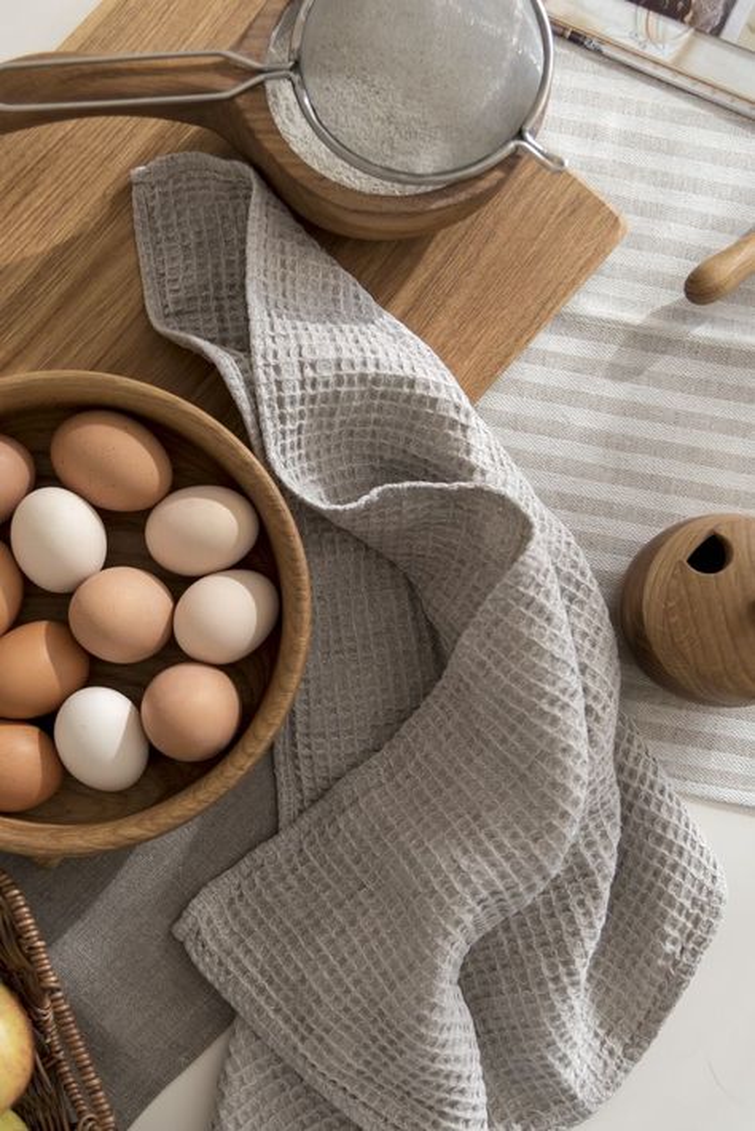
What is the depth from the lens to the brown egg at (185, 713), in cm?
58.5
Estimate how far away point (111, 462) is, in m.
0.59
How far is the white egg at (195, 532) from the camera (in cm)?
59.6
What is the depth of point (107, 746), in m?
0.59
